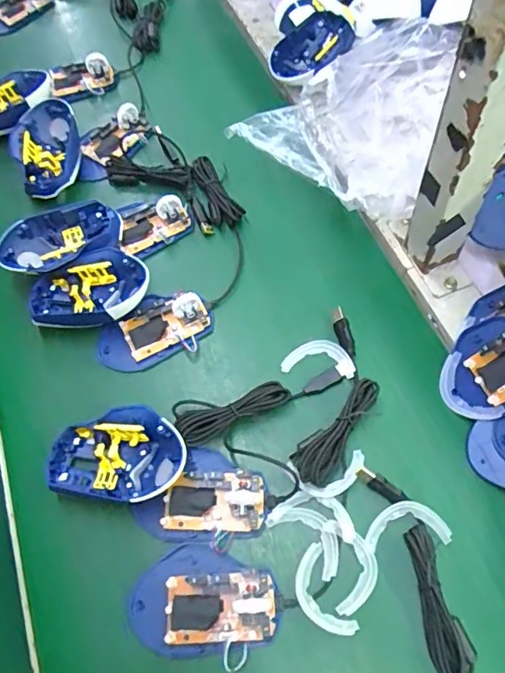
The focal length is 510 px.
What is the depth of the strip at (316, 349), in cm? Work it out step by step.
Opposite edges: (281, 362), (355, 370)
Actual size ≈ 6.8 cm
Size in the image = √((355 - 281)² + (370 - 362)²) = 74 px
Depth = focal length × actual size / size in the image = 510 × 6.8 / 74 = 46.9 cm
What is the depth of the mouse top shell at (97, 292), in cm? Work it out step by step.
Opposite edges: (29, 311), (149, 271)
Actual size ≈ 12.0 cm
Size in the image = √((149 - 29)² + (311 - 271)²) = 126 px
Depth = focal length × actual size / size in the image = 510 × 12.0 / 126 = 48.6 cm
